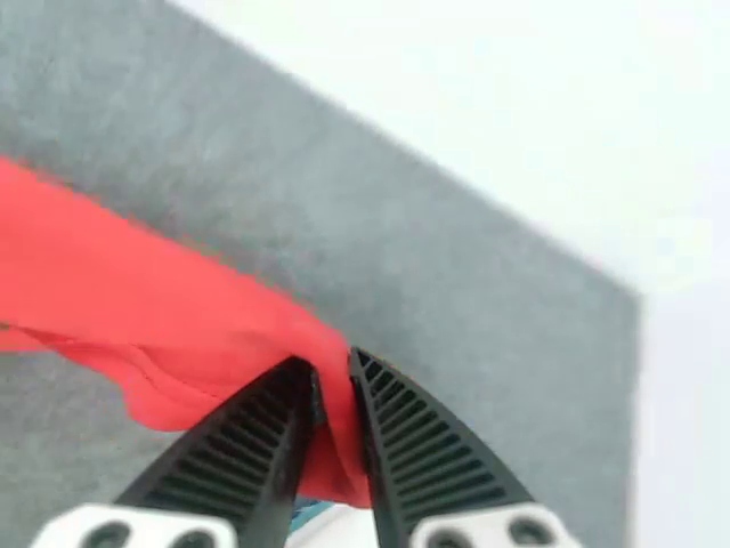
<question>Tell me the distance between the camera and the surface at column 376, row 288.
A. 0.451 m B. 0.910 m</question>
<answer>A.</answer>
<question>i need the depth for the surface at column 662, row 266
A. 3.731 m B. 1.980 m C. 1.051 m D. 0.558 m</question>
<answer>D.</answer>
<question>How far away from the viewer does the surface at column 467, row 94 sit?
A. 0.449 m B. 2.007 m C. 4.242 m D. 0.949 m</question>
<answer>A.</answer>
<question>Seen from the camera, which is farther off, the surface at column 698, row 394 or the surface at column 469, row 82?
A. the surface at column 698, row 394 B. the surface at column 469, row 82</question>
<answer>A.</answer>
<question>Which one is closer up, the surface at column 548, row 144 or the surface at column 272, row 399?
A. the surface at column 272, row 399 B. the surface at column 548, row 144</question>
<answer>A.</answer>
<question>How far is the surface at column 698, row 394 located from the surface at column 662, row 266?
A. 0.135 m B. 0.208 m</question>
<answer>A.</answer>
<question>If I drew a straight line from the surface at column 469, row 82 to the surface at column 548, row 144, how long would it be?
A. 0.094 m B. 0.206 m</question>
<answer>A.</answer>
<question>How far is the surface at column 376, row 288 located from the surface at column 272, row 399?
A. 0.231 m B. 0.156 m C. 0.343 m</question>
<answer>C.</answer>
